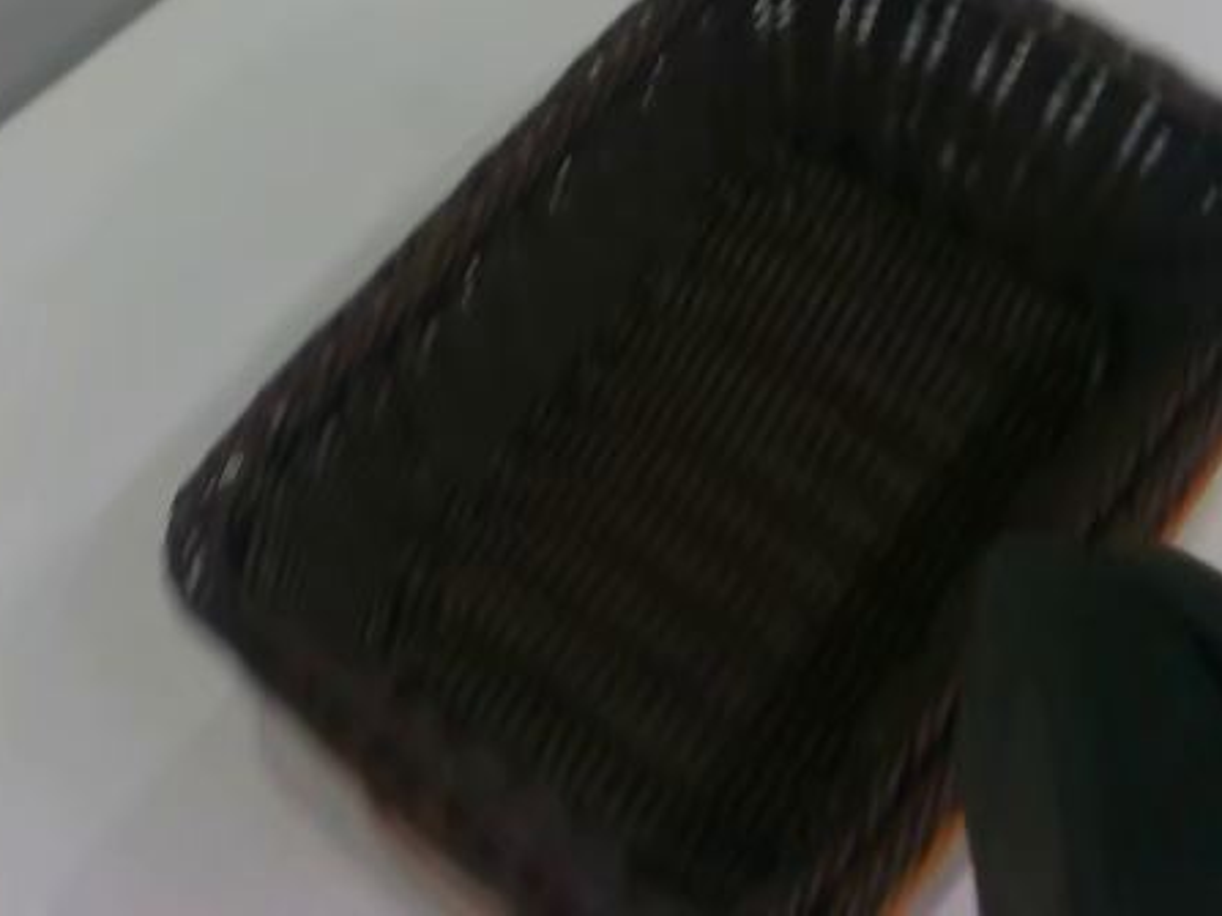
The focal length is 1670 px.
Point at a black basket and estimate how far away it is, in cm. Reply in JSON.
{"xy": [742, 425], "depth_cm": 54.3}
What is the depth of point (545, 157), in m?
0.528
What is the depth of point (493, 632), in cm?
51.6
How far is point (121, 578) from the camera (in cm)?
55.8
